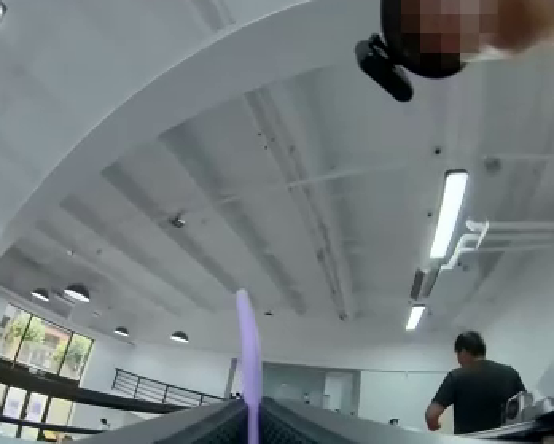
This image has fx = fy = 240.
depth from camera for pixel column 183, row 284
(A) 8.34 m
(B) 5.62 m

B

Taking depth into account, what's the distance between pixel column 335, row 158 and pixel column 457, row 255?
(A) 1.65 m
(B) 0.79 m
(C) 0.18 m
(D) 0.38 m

A

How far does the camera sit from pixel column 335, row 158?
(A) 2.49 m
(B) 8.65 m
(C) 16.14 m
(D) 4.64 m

A

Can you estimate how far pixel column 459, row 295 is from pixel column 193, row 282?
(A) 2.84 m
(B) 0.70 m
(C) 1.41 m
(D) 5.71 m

D

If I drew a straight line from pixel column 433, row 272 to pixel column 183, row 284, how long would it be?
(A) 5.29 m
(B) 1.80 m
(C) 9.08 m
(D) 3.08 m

A

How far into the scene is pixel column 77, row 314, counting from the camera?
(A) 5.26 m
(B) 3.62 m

A

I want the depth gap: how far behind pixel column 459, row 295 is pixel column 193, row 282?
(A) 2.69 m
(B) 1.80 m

B

